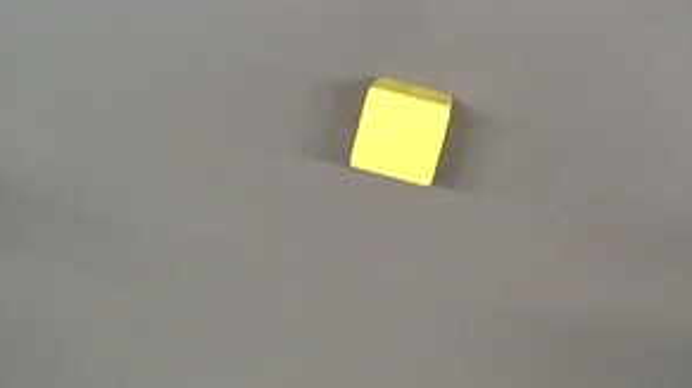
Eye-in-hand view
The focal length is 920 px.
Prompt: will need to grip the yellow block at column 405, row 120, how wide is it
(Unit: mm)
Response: 50 mm

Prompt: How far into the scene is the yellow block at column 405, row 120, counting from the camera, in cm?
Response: 53.7 cm

